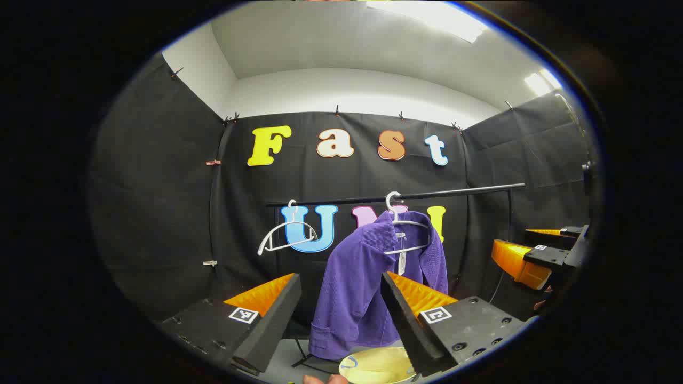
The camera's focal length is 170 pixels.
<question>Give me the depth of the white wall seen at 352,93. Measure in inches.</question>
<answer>Roughly 61.4 inches.</answer>
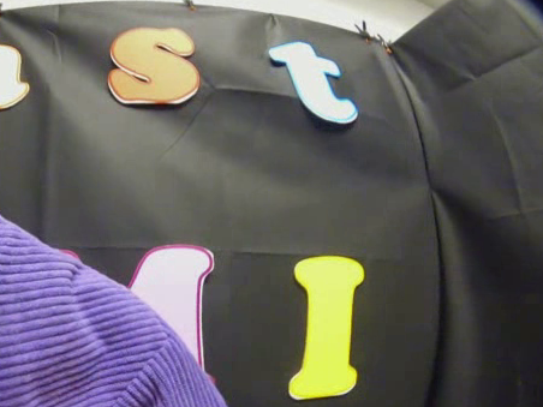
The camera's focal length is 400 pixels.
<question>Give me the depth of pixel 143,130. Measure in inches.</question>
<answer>Roughly 28.0 inches.</answer>
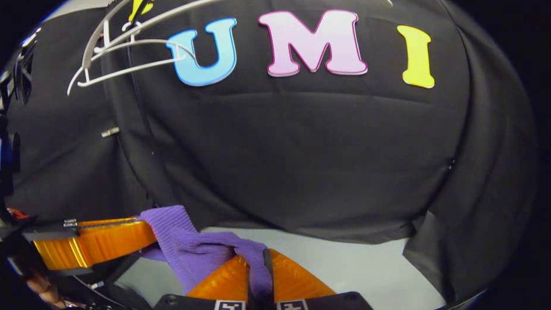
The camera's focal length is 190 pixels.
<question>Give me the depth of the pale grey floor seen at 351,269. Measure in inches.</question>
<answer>Roughly 29.7 inches.</answer>
